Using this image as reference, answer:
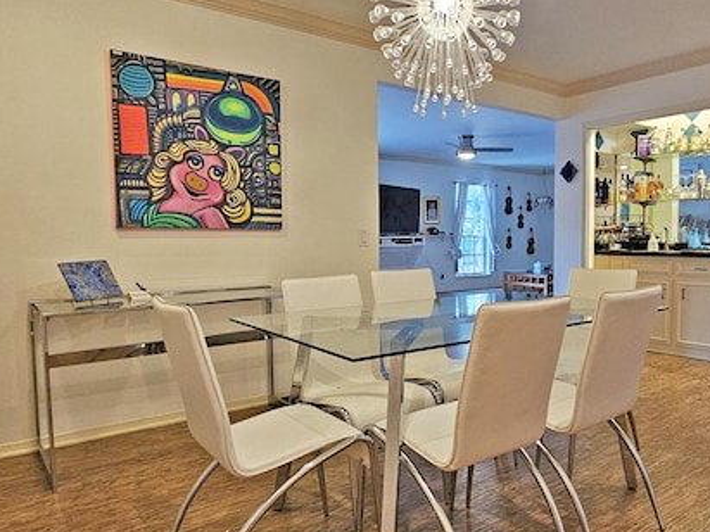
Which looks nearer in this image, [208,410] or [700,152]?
[208,410]

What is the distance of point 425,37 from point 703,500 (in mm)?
2212

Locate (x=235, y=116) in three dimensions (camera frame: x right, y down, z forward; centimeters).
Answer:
(-69, -87, 319)

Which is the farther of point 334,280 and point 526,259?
point 526,259

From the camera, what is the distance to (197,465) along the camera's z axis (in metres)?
2.53

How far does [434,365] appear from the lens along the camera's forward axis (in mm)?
2728

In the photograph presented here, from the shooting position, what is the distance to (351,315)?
2411mm

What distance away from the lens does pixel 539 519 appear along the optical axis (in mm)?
2034

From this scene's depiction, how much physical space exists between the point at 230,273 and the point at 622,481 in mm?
2254

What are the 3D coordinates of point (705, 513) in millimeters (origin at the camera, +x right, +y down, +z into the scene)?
(1308, 924, 2042)

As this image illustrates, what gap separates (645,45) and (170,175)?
136 inches

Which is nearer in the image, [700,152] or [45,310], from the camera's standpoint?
[45,310]

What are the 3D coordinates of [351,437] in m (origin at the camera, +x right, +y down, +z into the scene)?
(-0.01, 0.53, 1.71)

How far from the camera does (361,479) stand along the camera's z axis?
185 cm

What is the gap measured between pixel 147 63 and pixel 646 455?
3.19 m

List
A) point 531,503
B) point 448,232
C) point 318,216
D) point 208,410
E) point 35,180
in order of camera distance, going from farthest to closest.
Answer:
point 448,232 → point 318,216 → point 35,180 → point 531,503 → point 208,410

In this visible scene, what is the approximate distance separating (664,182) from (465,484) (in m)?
4.51

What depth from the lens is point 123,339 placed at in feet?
9.60

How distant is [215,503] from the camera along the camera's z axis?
7.13ft

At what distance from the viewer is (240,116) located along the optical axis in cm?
321

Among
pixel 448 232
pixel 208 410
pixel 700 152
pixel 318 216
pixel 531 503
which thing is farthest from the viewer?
pixel 448 232

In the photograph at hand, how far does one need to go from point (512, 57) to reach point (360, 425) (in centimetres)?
337

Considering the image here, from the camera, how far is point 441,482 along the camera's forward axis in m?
2.35
